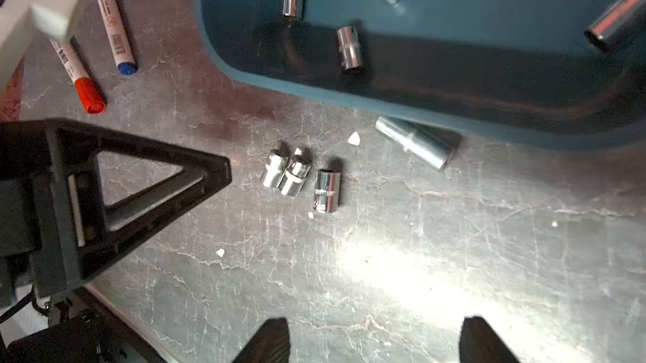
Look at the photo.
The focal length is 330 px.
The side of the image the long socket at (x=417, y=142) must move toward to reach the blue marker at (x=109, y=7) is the left.
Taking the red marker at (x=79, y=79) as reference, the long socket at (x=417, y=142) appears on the right side in the photo.
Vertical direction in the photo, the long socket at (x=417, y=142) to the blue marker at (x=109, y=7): up.
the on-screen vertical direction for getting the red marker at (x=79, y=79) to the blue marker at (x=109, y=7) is up
